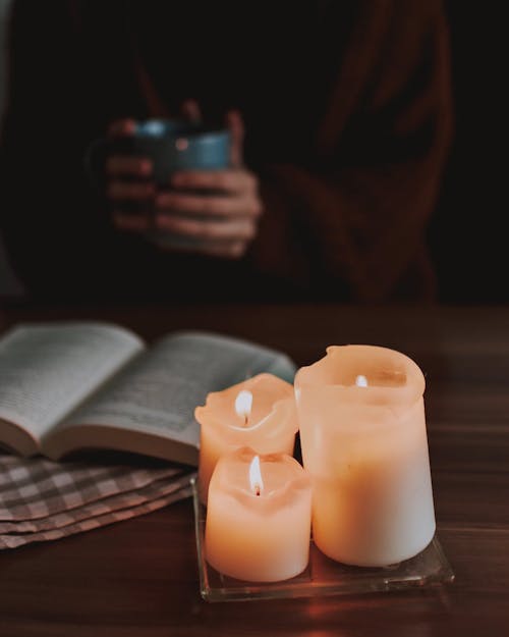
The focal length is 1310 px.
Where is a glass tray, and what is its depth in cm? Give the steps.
Position in the image: (321, 573)
Edge pixels: (199, 569), (453, 577)
Size in pixels = √((453 − 199)² + (577 − 569)²) = 254 px
Actual size ≈ 14.5 cm
Distance = focal length × actual size / size in pixels = 1310 × 14.5 / 254 = 74.8 cm
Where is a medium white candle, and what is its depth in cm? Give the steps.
Position in the image: (259, 517)
Edge pixels: (251, 449), (259, 581)
Size in pixels = √((259 − 251)² + (581 − 449)²) = 132 px
Actual size ≈ 7.4 cm
Distance = focal length × actual size / size in pixels = 1310 × 7.4 / 132 = 73.4 cm
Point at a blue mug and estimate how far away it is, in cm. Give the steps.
Position in the image: (166, 148)
Edge pixels: (87, 152), (230, 145)
Size in pixels = √((230 − 87)² + (152 − 145)²) = 143 px
Actual size ≈ 12.7 cm
Distance = focal length × actual size / size in pixels = 1310 × 12.7 / 143 = 116.3 cm
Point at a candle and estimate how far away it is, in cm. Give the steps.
Position in the image: (366, 454)
Edge pixels: (352, 346), (379, 564)
Size in pixels = √((379 − 352)² + (564 − 346)²) = 220 px
Actual size ≈ 12.3 cm
Distance = focal length × actual size / size in pixels = 1310 × 12.3 / 220 = 73.2 cm
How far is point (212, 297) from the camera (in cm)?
161.1
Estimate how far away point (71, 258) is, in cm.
164.4
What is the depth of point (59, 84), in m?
1.685
